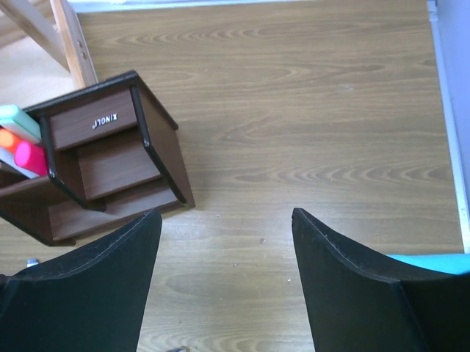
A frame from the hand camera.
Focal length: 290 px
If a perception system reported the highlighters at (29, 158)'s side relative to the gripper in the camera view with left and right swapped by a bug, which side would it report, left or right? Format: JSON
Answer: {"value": "right"}
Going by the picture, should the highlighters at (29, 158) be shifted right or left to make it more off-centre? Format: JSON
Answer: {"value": "left"}
